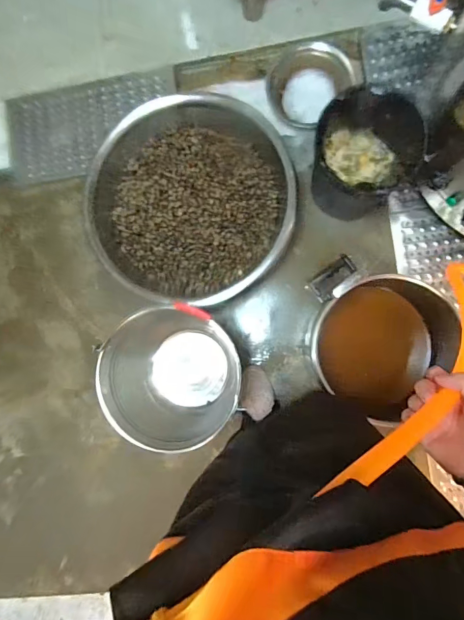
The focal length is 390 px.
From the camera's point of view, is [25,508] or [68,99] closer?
[25,508]

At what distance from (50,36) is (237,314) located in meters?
1.340

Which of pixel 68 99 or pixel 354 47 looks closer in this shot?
pixel 354 47

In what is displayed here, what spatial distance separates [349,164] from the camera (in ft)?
3.347

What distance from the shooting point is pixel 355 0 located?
1161mm

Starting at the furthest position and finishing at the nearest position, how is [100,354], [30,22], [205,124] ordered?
1. [30,22]
2. [205,124]
3. [100,354]

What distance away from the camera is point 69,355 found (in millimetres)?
1158

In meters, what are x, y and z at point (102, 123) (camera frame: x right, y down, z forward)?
(-0.442, -0.635, 1.335)

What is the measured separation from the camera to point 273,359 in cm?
117.7

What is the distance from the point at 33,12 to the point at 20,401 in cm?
142.7

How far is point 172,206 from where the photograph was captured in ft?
3.608

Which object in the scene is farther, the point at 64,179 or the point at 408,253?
the point at 64,179

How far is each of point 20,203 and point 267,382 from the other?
3.196 feet

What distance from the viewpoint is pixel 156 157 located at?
1.118 meters

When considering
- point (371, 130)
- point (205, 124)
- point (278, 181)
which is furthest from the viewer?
point (205, 124)

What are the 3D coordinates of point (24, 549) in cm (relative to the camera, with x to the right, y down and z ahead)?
(-63.4, 73.0, 118.2)

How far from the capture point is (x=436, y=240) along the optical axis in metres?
1.126

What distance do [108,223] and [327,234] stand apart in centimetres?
63.0

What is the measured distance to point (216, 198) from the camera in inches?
41.99

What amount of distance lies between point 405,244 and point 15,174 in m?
1.272

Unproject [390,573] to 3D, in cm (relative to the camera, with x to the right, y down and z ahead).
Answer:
(8.2, 13.6, 20.2)

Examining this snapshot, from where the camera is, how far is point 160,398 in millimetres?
1084

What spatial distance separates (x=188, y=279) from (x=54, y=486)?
749mm
